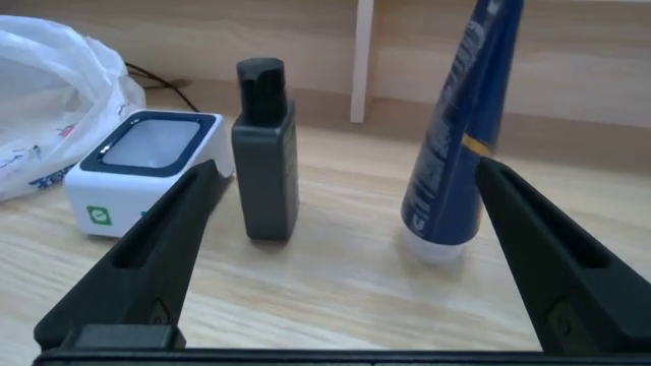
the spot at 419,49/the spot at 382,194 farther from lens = the spot at 419,49
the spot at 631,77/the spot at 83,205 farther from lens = the spot at 631,77
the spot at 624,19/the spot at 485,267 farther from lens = the spot at 624,19
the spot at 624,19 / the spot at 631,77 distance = 2.8 in
